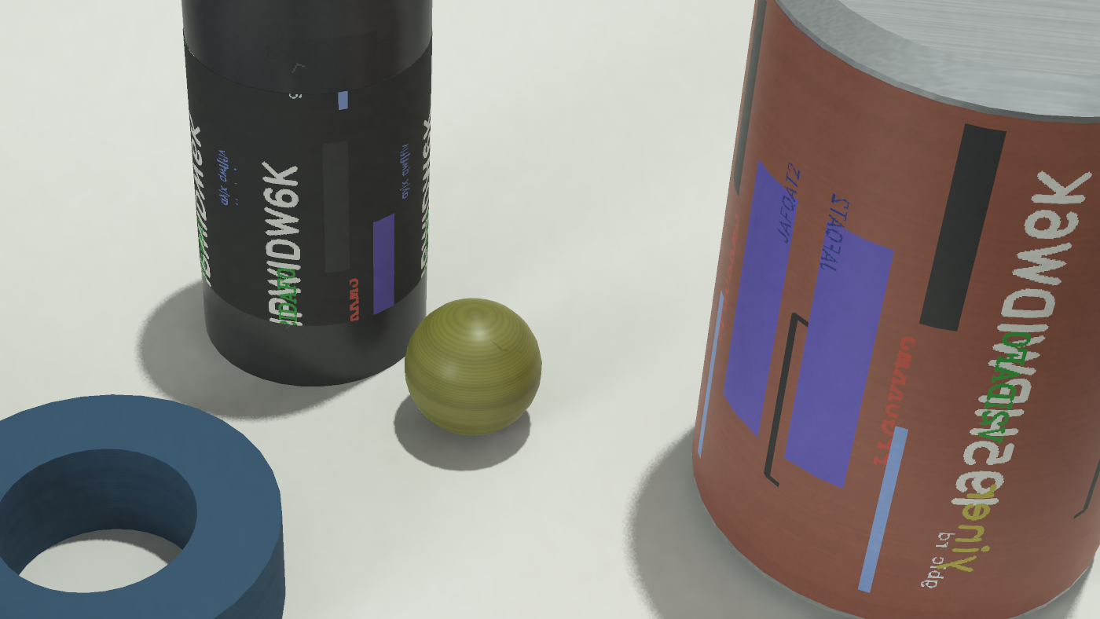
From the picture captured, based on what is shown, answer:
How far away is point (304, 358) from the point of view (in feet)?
1.180

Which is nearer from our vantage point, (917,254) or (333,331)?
(917,254)

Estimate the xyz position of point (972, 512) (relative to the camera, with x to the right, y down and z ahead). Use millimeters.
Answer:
(66, 32, 302)

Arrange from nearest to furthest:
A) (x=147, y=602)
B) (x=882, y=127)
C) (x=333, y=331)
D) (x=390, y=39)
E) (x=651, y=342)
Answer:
(x=882, y=127) < (x=147, y=602) < (x=390, y=39) < (x=333, y=331) < (x=651, y=342)

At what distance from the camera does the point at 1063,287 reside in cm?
27.4

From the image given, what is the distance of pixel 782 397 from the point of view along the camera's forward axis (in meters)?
0.304

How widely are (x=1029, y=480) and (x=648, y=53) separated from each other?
0.192 metres

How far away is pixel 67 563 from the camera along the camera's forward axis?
326mm

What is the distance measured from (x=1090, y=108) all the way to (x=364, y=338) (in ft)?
0.500

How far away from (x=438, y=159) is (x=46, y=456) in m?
0.133

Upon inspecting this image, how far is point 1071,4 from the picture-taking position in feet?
0.887

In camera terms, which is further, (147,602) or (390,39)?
(390,39)

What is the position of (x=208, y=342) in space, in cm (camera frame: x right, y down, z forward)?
(-6.6, 0.6, 37.2)

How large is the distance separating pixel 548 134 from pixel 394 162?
9.8 centimetres

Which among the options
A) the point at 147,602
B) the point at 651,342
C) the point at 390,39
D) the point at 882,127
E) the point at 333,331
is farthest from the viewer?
the point at 651,342

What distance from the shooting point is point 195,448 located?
1.057ft

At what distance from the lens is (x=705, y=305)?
38.9cm

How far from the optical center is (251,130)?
329 mm

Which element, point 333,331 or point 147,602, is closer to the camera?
point 147,602

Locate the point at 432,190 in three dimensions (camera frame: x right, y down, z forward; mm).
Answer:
(-25, -26, 415)

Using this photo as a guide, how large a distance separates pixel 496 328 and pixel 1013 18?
0.375 feet

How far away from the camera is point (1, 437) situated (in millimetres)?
322
